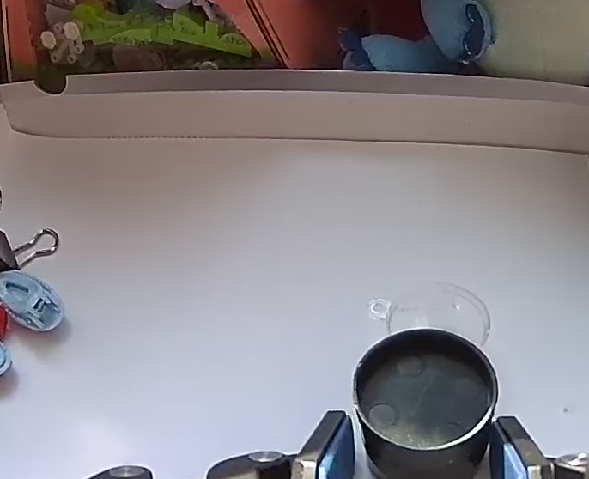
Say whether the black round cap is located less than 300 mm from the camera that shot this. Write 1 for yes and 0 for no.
1
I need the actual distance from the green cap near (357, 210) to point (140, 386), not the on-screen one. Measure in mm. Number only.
not found
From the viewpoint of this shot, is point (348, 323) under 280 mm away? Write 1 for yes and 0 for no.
1
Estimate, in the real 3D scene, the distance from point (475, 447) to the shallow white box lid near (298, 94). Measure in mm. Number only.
176
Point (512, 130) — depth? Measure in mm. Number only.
246
